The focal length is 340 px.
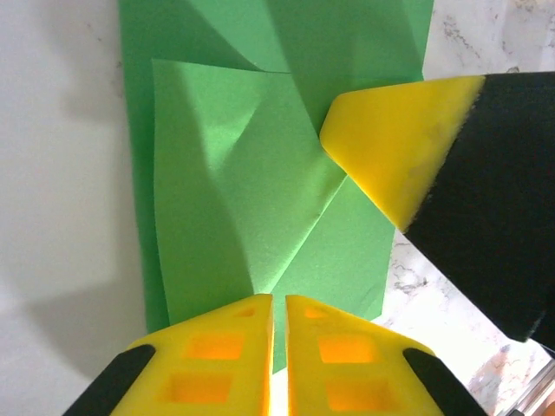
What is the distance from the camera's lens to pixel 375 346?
0.210 ft

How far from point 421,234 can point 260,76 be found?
5.2 cm

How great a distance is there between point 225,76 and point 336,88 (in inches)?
1.40

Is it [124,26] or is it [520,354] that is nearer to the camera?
[124,26]

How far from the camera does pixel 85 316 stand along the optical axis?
0.07m

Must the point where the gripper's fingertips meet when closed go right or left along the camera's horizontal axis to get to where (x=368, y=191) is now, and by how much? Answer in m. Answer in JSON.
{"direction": "right", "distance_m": 0.021}

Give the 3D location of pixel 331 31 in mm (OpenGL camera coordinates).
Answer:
(15, 47, -91)

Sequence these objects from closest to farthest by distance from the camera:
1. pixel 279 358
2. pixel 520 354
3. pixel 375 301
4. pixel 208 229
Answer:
pixel 208 229
pixel 279 358
pixel 375 301
pixel 520 354

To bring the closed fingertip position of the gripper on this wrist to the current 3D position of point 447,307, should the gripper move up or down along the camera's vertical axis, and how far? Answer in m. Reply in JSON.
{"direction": "down", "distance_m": 0.028}

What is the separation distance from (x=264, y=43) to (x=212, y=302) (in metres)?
0.07

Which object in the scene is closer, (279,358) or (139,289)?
(139,289)

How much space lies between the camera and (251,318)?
0.07 meters

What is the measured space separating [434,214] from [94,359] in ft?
0.27

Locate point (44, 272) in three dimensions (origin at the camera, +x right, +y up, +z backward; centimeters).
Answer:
(-4.7, -1.3, -6.8)

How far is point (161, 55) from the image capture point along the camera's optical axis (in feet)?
0.22

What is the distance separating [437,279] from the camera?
174 mm

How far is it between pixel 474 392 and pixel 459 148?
0.30 metres

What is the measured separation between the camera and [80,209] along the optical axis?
6.8 centimetres

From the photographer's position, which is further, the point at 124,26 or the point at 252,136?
the point at 252,136

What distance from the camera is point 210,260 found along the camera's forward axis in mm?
87

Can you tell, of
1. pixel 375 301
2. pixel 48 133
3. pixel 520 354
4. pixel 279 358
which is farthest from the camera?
pixel 520 354

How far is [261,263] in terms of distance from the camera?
0.10 meters

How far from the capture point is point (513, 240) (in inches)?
2.58

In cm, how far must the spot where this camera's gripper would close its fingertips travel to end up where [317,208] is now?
3.4

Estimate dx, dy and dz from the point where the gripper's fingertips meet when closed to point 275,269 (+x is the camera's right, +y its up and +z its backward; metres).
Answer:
(-0.001, 0.011, -0.007)

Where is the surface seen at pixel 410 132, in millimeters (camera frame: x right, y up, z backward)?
(29, 16, -73)
